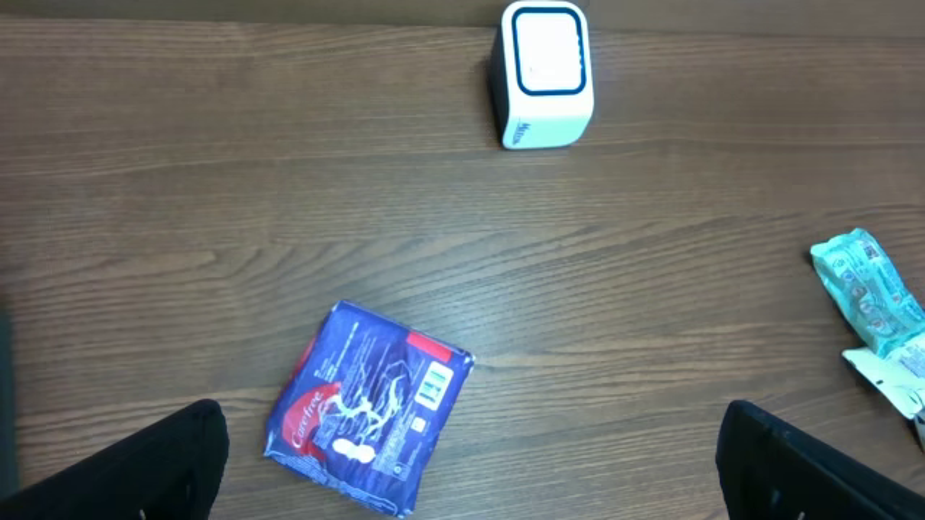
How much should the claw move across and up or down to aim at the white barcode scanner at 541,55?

right 7.3 cm, then up 5.2 cm

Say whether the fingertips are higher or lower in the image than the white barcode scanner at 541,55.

lower

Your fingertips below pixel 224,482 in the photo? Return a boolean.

false

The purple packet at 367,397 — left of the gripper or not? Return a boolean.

true

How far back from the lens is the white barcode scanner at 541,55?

44.9 cm

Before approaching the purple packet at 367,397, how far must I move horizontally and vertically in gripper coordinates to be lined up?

left 7.1 cm, then down 16.9 cm

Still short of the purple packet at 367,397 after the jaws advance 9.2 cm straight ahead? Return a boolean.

true

